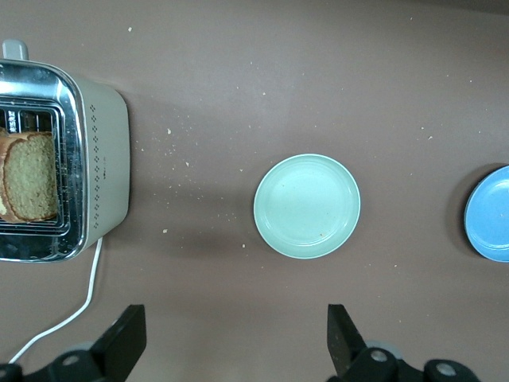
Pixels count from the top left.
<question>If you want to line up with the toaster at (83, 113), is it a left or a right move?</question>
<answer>left</answer>
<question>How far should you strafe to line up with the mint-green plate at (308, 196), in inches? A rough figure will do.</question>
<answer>right: 4</answer>
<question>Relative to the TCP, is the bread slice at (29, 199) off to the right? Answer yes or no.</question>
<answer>no</answer>
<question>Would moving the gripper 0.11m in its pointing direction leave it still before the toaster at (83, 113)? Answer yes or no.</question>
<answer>yes</answer>
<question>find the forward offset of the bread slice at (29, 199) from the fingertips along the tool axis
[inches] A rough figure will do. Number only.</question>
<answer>8</answer>
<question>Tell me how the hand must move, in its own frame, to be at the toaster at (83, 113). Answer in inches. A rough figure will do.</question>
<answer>left: 8, up: 6, forward: 9</answer>
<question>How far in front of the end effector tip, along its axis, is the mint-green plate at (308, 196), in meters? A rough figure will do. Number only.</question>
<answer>0.42</answer>
